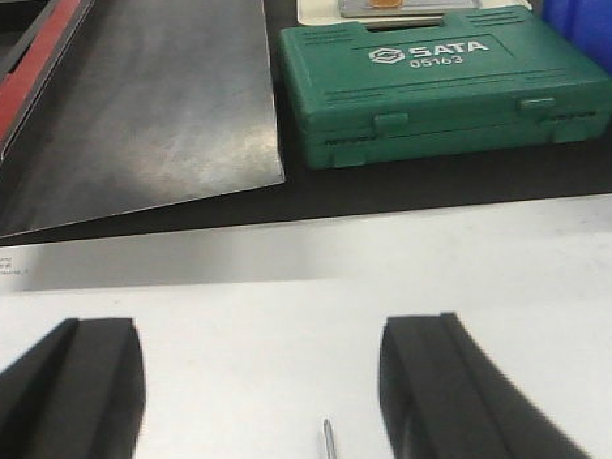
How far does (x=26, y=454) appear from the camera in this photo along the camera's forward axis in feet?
0.280

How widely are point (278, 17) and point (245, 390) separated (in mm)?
764

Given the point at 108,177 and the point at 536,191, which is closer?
the point at 108,177

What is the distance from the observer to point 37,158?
0.724 metres

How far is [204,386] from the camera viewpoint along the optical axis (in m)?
0.532

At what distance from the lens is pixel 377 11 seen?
3.587 feet

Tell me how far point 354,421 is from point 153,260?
27.3 centimetres

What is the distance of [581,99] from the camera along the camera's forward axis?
0.703m

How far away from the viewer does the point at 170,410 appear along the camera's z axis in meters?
0.514

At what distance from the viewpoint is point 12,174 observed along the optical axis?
674 mm

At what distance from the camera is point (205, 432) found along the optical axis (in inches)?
19.62

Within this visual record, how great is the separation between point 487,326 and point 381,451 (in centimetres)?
15.8

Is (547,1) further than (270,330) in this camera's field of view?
Yes

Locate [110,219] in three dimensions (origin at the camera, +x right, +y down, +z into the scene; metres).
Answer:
(-0.220, -0.011, 0.712)

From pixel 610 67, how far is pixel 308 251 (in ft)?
1.483

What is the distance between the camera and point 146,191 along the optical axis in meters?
0.635

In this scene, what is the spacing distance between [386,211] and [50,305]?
36.2cm

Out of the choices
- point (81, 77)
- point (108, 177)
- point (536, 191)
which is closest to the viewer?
point (108, 177)

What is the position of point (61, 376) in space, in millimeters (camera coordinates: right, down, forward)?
(-38, 23, 100)

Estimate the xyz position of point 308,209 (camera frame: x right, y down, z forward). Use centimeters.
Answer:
(0.3, -2.2, 70.9)

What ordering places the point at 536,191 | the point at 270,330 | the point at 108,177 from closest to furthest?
the point at 270,330
the point at 108,177
the point at 536,191

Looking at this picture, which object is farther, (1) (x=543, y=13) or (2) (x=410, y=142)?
(1) (x=543, y=13)

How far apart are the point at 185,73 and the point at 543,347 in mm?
569
